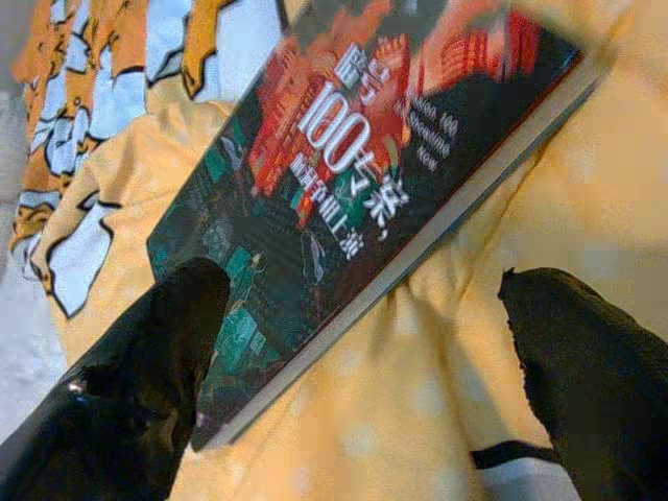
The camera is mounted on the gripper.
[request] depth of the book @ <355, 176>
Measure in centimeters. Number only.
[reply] 15.6
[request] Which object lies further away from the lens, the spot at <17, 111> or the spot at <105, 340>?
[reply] spot at <17, 111>
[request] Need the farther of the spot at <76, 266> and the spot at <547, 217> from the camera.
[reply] spot at <76, 266>
